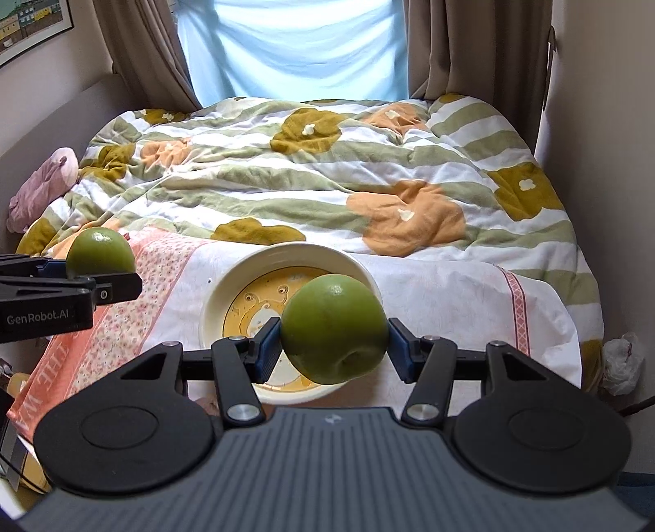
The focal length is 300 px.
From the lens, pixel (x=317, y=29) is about 1157 millimeters away.
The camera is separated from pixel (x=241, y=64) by 1330 millimeters.
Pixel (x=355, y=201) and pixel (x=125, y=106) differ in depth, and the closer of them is pixel (x=355, y=201).
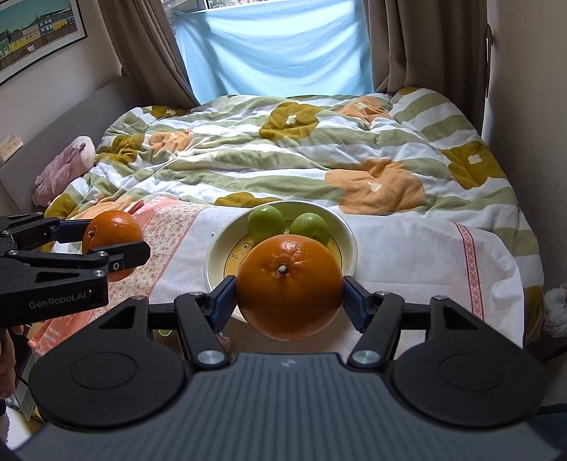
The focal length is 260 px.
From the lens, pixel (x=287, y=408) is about 42 millimeters away.
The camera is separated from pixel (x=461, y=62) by 895 millimeters.
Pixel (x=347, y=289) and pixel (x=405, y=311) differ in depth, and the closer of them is pixel (x=405, y=311).
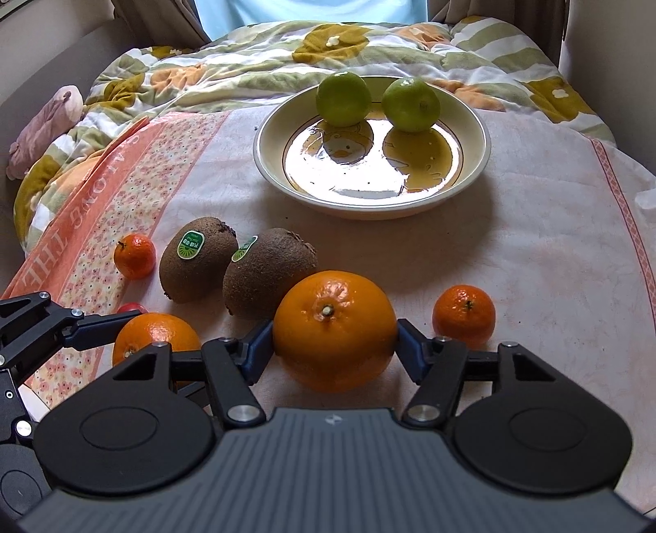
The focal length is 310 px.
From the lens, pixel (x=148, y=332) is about 136 millimeters away.
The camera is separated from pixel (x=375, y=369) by 119 millimeters.
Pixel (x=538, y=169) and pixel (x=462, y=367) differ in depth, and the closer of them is pixel (x=462, y=367).
